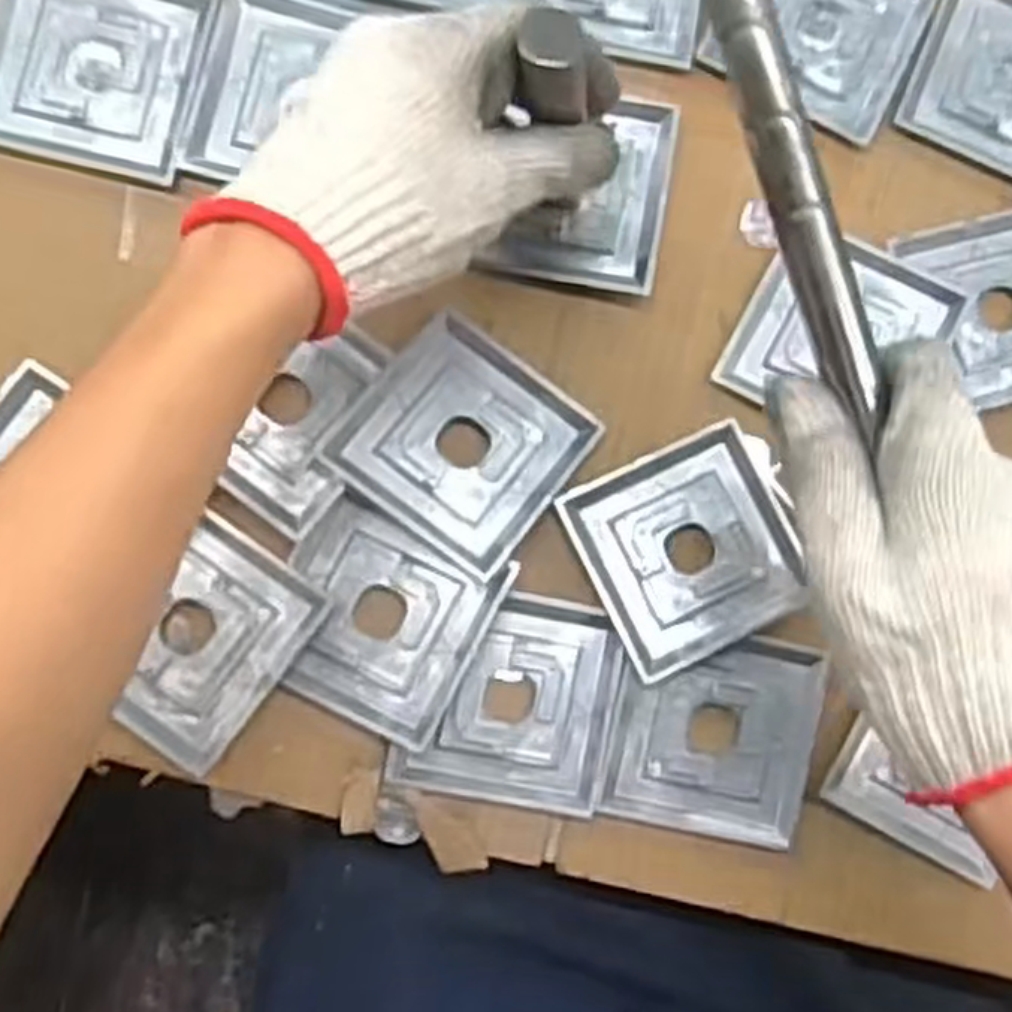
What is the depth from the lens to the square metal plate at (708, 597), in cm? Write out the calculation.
Edges: (598, 595), (787, 500)
Actual span across the line of sight ≈ 9.4 cm
Apparent span = sqrt((787 - 598)^2 + (595 - 500)^2) = 212 px
Focal length ≈ 1150 px
Distance = focal length * actual span / apparent span = 1150 * 9.4 / 212 = 51.0 cm
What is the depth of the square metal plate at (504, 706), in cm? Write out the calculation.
Edges: (527, 596), (486, 803)
Actual span across the line of sight ≈ 9.3 cm
Apparent span = sqrt((527 - 486)^2 + (803 - 596)^2) = 211 px
Distance = focal length * actual span / apparent span = 1150 * 9.3 / 211 = 50.7 cm
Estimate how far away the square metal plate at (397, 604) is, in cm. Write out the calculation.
Edges: (417, 537), (329, 713)
Actual span across the line of sight ≈ 8.4 cm
Apparent span = sqrt((417 - 329)^2 + (713 - 537)^2) = 197 px
Distance = focal length * actual span / apparent span = 1150 * 8.4 / 197 = 49.0 cm
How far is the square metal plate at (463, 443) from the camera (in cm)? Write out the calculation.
Edges: (375, 382), (549, 507)
Actual span across the line of sight ≈ 9.3 cm
Apparent span = sqrt((549 - 375)^2 + (507 - 382)^2) = 214 px
Distance = focal length * actual span / apparent span = 1150 * 9.3 / 214 = 50.0 cm
